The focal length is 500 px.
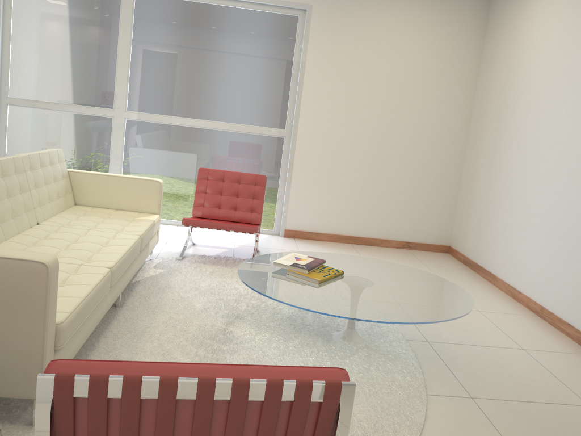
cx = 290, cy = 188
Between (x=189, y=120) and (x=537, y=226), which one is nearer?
(x=537, y=226)

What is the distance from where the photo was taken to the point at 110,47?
5642 millimetres

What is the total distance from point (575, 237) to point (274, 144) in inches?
129

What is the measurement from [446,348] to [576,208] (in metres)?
1.62

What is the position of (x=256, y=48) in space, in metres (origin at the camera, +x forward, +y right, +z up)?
(5.76, -0.39, 1.60)

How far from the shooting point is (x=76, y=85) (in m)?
5.67

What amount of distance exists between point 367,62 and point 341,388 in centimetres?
510

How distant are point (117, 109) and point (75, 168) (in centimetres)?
84

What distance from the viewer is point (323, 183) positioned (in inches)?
236

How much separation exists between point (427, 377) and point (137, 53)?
4556 mm

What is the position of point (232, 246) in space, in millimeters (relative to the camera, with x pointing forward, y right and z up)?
(5331, -611, -619)

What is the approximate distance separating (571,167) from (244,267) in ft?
9.12

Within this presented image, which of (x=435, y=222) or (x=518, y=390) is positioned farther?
(x=435, y=222)

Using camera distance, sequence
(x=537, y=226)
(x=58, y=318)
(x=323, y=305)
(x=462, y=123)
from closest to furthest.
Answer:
(x=58, y=318) → (x=323, y=305) → (x=537, y=226) → (x=462, y=123)

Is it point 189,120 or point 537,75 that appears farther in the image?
point 189,120

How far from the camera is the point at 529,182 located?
4.65 meters

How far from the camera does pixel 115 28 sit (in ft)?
18.4

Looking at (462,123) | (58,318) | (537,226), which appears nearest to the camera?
(58,318)

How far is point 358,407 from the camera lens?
2527mm

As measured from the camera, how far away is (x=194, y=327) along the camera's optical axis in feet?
10.6

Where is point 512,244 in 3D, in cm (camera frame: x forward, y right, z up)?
(482, 213, -54)

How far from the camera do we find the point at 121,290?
10.5ft

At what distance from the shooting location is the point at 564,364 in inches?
132
